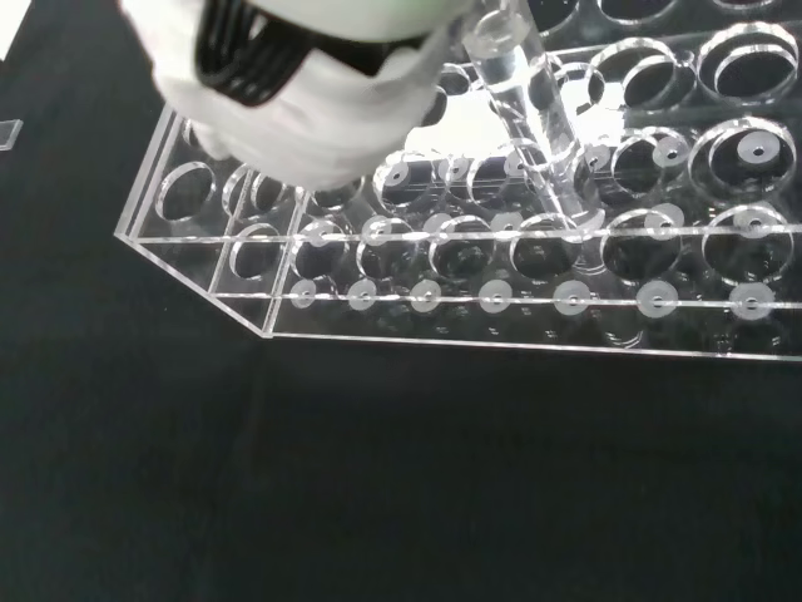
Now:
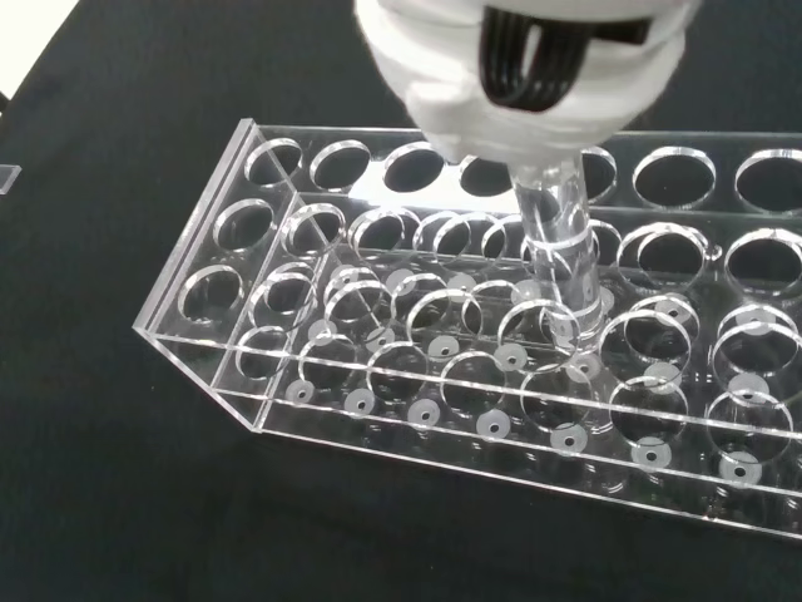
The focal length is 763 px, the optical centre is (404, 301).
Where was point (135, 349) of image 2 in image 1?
[146, 276]
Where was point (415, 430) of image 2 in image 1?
[419, 312]
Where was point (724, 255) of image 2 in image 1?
[697, 59]
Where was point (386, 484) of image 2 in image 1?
[396, 368]
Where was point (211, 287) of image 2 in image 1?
[189, 189]
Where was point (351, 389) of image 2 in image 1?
[352, 282]
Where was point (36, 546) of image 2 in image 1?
[75, 471]
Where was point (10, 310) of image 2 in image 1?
[27, 258]
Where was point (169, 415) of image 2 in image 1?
[184, 333]
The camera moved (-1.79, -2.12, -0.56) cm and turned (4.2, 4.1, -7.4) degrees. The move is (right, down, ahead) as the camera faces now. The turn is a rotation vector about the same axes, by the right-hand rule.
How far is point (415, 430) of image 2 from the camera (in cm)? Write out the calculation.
In image 1: (419, 312)
Lens distortion: small
With the camera's turn undone = (419, 312) rotated by (-4.2, -4.1, 7.4) degrees = (359, 366)
Disparity in y = 366 − 430 = -64 px
Pixels from centre = 366 − 301 = 65 px
Depth = (focal length × move down − pixels from centre × move ahead) ÷ disparity = (763 × (-2.12) − 65 × (-0.56)) ÷ (-64) = (-1617.56 − (-36.4)) ÷ (-64) = -1581.16 ÷ (-64) = 24.7 cm
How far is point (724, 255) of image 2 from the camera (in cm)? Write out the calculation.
In image 1: (697, 59)
Lens distortion: small
With the camera's turn undone = (697, 59) rotated by (-4.2, -4.1, 7.4) degrees = (655, 159)
Disparity in y = 159 − 255 = -96 px
Pixels from centre = 159 − 301 = -142 px
Depth = (focal length × move down − pixels from centre × move ahead) ÷ disparity = (763 × (-2.12) − (-142) × (-0.56)) ÷ (-96) = (-1617.56 − 79.52) ÷ (-96) = -1697.08 ÷ (-96) = 17.7 cm
